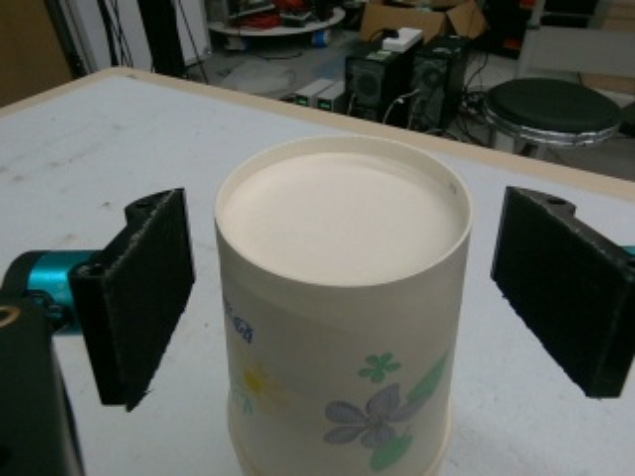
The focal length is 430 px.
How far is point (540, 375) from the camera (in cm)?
26.1
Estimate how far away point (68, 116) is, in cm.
58.0
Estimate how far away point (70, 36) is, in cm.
186.3
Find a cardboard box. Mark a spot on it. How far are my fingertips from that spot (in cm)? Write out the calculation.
Where the fingertips would meet: at (343, 262), depth ≈ 11.2 cm
Cardboard box: at (459, 22), depth ≈ 247.1 cm
Forward = object depth − fingertip depth = 247.1 − 11.2 = 235.9 cm
Right of the fingertips ≈ 85.5 cm
Down from the fingertips ≈ -124.4 cm
Straight-line distance = √(forward² + right² + down²) = √(235.9² + 85.5² + (-124.4)²) = 280.1 cm
